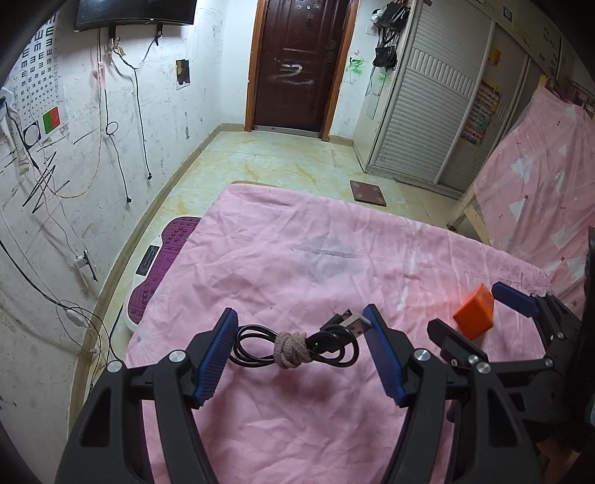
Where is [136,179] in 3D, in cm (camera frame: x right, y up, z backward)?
(-86.0, 39.3, -94.1)

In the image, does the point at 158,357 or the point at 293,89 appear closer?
the point at 158,357

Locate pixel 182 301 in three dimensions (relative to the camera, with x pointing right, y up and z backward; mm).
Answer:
(-81, -33, -142)

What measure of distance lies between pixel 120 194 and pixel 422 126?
216.2 centimetres

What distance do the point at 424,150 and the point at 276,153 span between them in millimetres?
1335

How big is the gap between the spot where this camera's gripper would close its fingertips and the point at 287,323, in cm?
2.0

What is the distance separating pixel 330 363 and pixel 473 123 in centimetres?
240.7

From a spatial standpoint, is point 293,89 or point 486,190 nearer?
point 486,190

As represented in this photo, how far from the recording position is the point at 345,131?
7.169ft

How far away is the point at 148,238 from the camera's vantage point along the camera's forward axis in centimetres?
109.5

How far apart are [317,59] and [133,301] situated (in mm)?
2451

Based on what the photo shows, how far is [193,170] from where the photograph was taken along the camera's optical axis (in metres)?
1.573

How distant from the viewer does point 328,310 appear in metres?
0.155

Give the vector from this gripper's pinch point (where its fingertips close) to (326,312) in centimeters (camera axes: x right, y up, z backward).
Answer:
(1.9, -0.6, -2.3)

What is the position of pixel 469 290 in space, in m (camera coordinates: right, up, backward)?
(0.180, -0.039, -0.190)

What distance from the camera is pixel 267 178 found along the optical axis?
1613 millimetres

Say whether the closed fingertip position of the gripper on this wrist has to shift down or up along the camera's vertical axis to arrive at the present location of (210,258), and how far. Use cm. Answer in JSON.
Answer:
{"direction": "up", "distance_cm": 3.1}

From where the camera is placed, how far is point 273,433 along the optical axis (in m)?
0.098

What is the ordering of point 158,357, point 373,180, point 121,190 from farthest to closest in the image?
point 373,180, point 121,190, point 158,357

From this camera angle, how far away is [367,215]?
0.225 meters

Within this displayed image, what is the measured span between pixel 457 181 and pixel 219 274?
101.09 inches

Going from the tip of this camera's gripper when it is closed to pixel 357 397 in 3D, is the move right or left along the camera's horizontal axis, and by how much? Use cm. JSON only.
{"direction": "right", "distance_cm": 3.7}

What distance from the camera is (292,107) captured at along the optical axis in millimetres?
2046

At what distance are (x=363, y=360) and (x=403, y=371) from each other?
7.2cm

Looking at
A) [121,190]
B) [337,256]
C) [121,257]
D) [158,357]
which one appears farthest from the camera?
[121,257]

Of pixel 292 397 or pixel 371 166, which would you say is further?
pixel 371 166

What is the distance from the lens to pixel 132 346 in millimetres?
112
